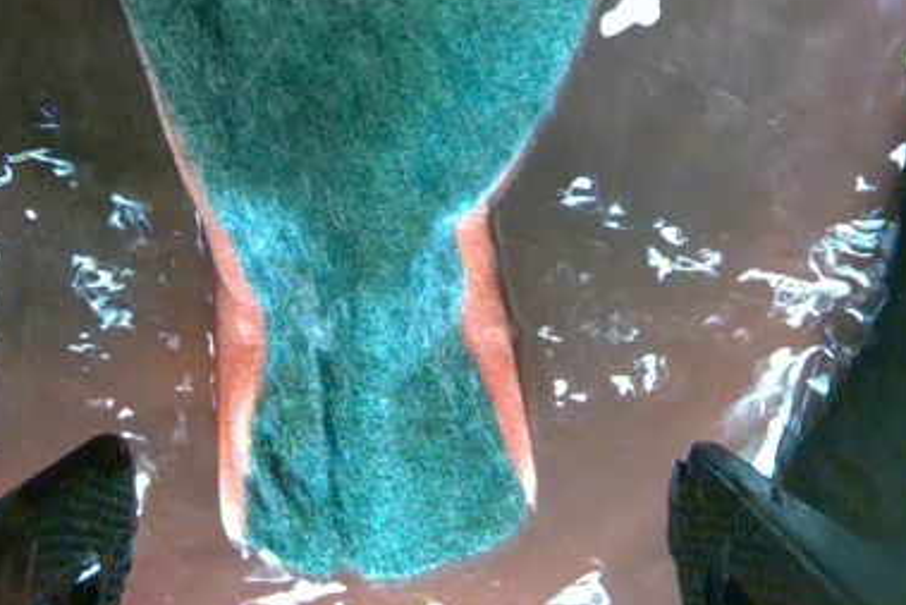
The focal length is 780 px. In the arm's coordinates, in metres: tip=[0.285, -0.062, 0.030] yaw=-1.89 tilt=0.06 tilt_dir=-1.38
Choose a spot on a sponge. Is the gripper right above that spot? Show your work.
Sponge: at (359, 13)
Going straight down, the gripper lands at: (392, 369)
Error right in the image ≈ -0.004 m
Error up in the image ≈ 0.053 m
Image right, in the arm's axes = (cos(yaw), sin(yaw)) = (cos(-1.89), sin(-1.89)) = (-0.314, -0.949)
Image up, in the arm's axes = (-sin(yaw), cos(yaw)) = (0.949, -0.314)
Move = error right · image right + error up · image up = -0.004 · (-0.314, -0.949) + 0.053 · (0.949, -0.314) = (0.052, -0.013) m
New position = tip + move = (0.285, -0.062) + (0.052, -0.013) = (0.337, -0.075) m
Distance to move = √(0.052² + (-0.013)²) = 0.054 m
Lined up (within 0.02 m)? 0.054 ≥ 0.02, so no
